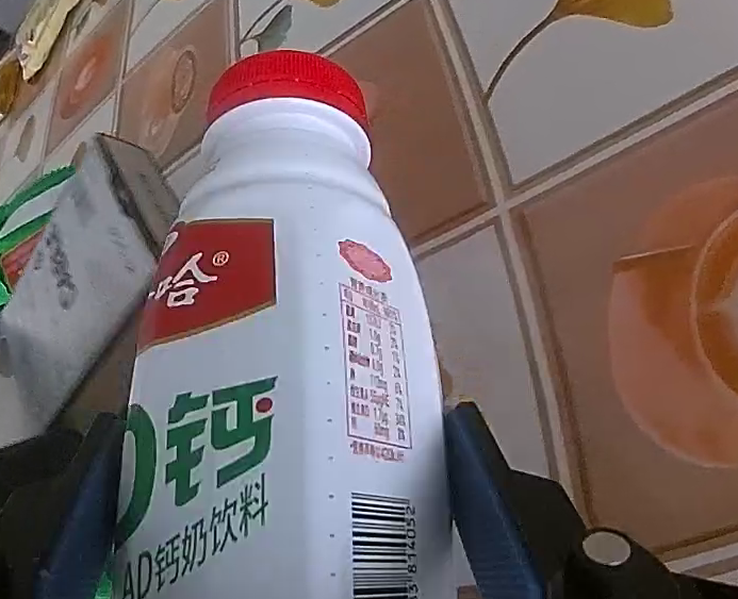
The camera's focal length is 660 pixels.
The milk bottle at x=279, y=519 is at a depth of 9 cm.
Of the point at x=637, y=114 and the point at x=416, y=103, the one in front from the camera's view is the point at x=637, y=114.
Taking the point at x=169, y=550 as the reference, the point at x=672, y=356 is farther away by 5 cm.
